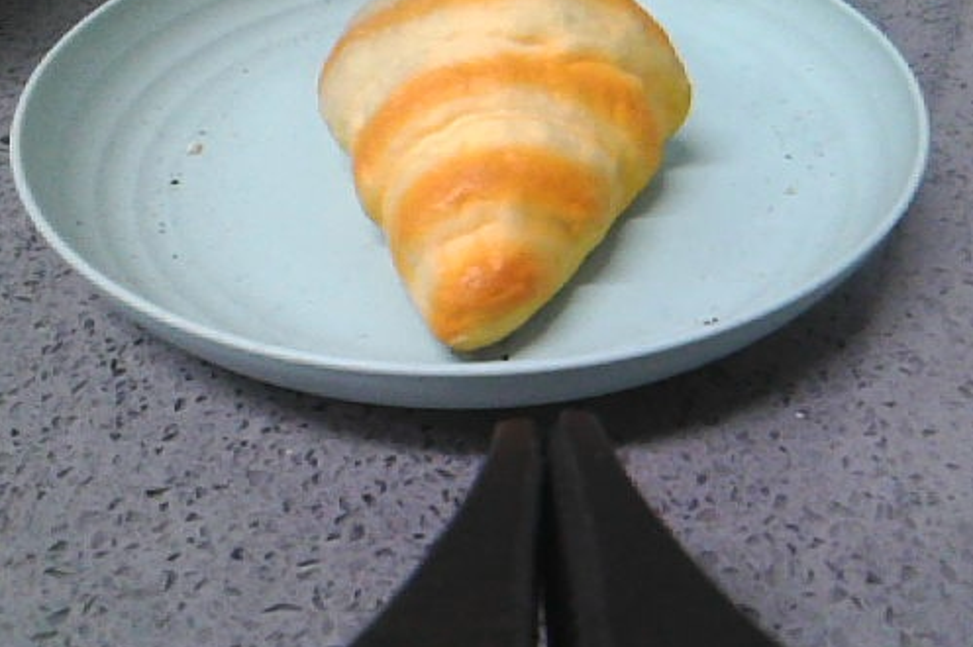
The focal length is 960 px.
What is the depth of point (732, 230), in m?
0.223
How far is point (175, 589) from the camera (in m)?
0.152
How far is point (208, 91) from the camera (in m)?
0.263
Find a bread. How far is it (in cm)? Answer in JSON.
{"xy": [503, 126], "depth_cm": 19.3}
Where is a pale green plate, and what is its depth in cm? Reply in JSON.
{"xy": [177, 171], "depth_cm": 23.7}
